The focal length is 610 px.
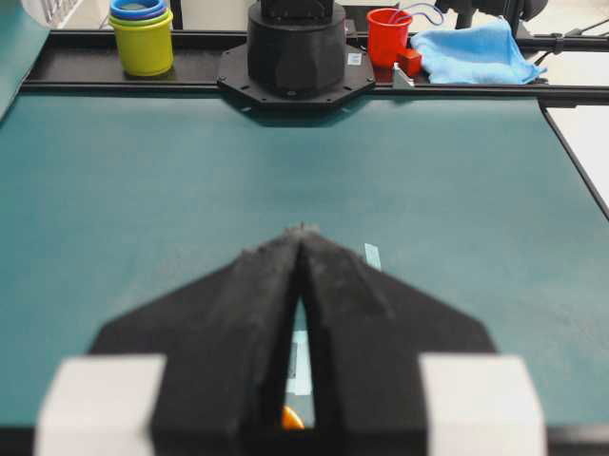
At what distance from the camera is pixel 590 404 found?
0.364 meters

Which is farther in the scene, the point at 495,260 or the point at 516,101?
the point at 516,101

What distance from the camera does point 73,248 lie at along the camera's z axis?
0.480 metres

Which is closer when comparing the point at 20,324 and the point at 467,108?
the point at 20,324

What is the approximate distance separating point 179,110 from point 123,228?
213 mm

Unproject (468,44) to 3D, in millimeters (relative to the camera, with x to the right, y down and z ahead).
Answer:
(216, -222, 745)

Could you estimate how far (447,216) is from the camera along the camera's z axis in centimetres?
52.4

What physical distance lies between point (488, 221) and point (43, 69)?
549 mm

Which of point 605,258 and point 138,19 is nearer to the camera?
point 605,258

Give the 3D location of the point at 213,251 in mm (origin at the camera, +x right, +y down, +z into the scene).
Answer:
(-63, 22, 479)

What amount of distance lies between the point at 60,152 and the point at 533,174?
46.2 centimetres

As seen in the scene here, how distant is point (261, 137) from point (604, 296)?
0.349 meters

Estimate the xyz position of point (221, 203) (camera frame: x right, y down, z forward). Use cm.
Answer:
(-6.3, -1.8, 53.0)

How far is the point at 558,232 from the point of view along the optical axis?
20.05 inches

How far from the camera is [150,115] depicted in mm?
660

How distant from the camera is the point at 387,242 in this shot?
0.493 m

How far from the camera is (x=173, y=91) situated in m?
0.695

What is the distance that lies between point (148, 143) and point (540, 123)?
0.423 metres

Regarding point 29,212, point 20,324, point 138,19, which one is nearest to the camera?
point 20,324

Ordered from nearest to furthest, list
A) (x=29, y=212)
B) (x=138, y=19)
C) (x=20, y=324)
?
1. (x=20, y=324)
2. (x=29, y=212)
3. (x=138, y=19)

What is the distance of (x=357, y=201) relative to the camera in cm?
53.7

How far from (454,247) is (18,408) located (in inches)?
13.17

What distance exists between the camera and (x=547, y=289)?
45.1 cm
